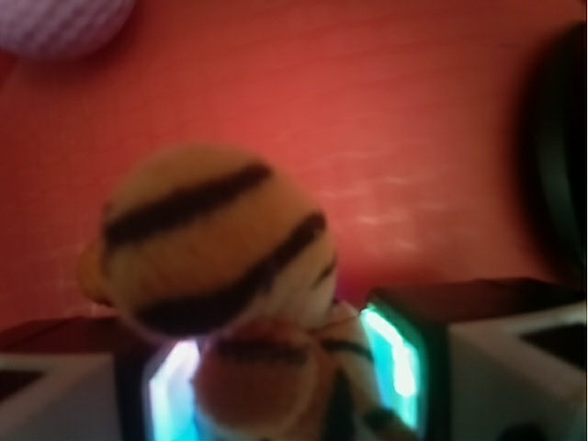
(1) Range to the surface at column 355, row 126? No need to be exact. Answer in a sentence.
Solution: The camera is 3 inches from the surface at column 355, row 126.
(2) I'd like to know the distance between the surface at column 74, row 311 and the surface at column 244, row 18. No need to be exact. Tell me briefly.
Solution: approx 3 inches
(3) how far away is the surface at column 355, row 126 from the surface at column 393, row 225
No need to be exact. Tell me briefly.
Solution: roughly 1 inch
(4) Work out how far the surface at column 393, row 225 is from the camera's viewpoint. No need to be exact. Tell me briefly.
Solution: Somewhere near 3 inches.
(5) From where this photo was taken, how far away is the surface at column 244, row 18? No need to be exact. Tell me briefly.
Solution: 3 inches, roughly.
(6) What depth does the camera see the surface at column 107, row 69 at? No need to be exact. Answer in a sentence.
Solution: It's 3 inches away.
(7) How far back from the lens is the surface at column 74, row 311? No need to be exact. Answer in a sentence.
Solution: The surface at column 74, row 311 sits about 3 inches away.
